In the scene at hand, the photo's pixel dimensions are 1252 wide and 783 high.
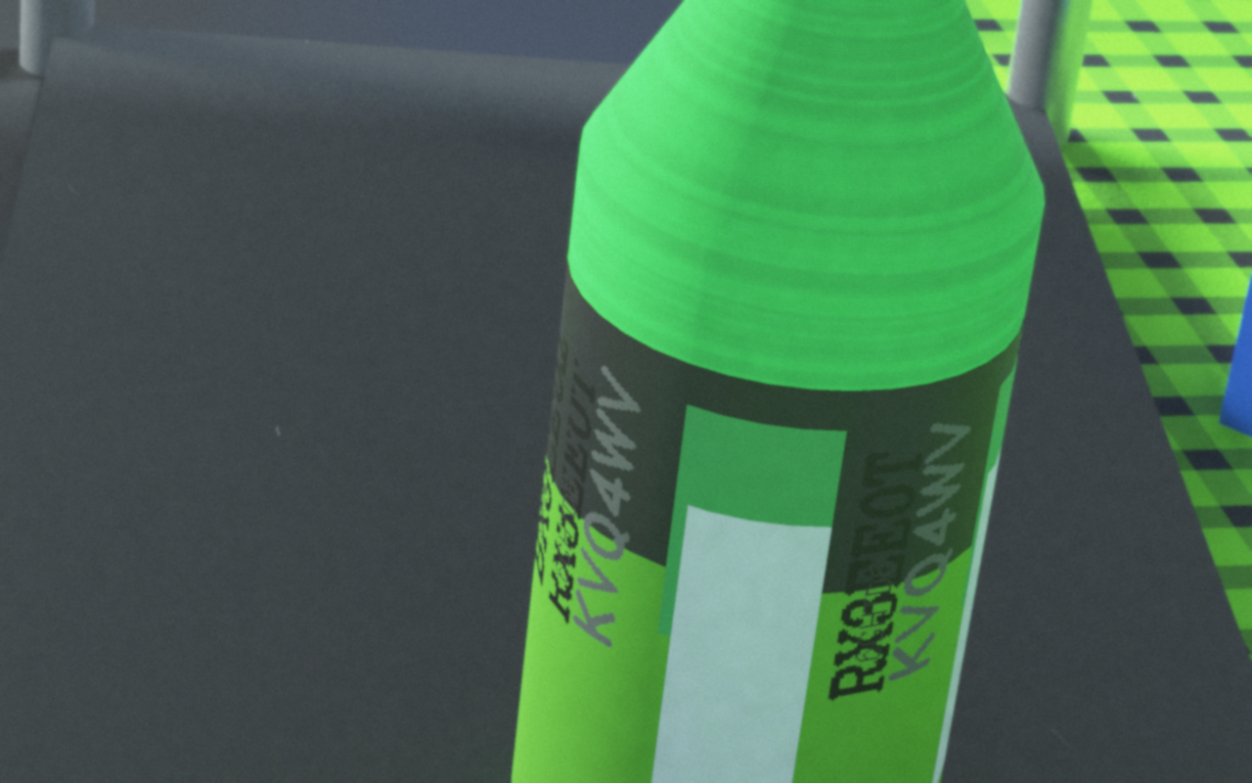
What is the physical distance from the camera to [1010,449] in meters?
0.684

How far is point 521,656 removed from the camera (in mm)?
602

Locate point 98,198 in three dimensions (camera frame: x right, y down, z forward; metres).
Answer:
(-0.113, -0.041, 0.738)

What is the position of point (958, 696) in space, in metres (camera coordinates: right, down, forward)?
(0.058, 0.053, 0.605)

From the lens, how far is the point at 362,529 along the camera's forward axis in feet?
2.076

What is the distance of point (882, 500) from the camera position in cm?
48.4

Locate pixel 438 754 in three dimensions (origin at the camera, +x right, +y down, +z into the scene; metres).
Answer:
(-0.031, 0.060, 0.574)

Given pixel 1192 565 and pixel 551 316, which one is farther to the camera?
pixel 551 316

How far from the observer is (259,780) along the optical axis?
22.13 inches

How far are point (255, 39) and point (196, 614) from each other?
0.816ft

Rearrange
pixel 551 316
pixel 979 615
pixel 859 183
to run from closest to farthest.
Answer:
1. pixel 859 183
2. pixel 979 615
3. pixel 551 316

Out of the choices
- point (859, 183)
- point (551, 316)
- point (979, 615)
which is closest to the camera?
point (859, 183)

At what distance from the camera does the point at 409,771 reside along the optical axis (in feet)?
1.865

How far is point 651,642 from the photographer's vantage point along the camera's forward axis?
0.497 metres

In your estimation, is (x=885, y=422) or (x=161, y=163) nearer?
(x=885, y=422)

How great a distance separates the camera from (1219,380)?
2.440ft

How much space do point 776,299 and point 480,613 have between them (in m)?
0.162

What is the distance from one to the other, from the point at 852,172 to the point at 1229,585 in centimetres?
23.3

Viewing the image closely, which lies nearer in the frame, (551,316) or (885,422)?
(885,422)

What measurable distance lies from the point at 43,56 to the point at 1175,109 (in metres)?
0.281

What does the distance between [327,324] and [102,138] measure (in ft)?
0.311

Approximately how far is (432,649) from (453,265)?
0.146m

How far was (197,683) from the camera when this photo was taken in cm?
58.4
